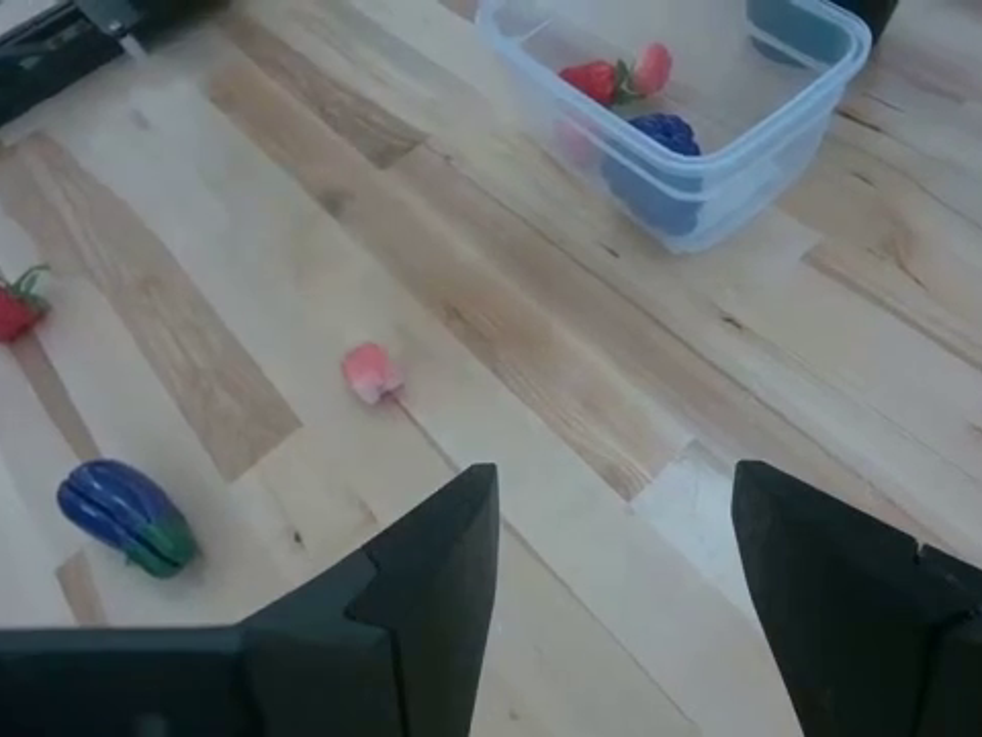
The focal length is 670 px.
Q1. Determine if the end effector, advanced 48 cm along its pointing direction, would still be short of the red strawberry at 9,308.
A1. nope

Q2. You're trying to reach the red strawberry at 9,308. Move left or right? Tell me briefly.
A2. Looks like left.

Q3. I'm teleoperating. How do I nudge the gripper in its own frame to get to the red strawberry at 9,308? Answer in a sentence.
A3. Move 32.6 cm to the left, 4.3 cm down and 27.3 cm forward.

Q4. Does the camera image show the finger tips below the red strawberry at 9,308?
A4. Yep.

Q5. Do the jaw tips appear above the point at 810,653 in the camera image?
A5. Yep.

